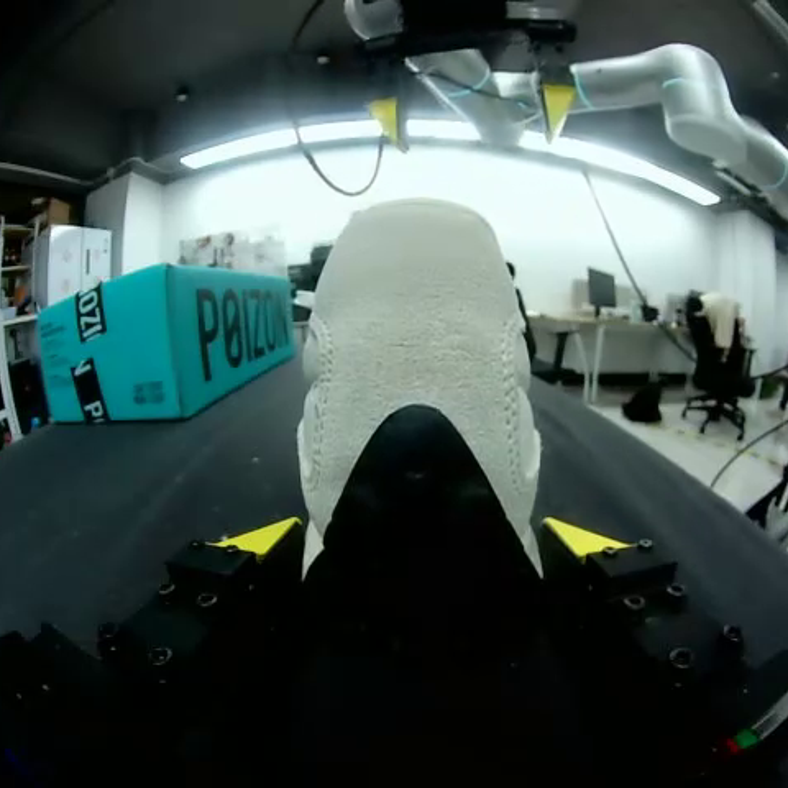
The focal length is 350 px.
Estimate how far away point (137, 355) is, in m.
0.261
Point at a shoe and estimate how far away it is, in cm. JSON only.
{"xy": [416, 324], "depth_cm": 7.3}
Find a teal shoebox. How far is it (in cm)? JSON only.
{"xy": [153, 343], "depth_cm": 26.0}
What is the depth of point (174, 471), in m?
0.189
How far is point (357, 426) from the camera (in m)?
0.071
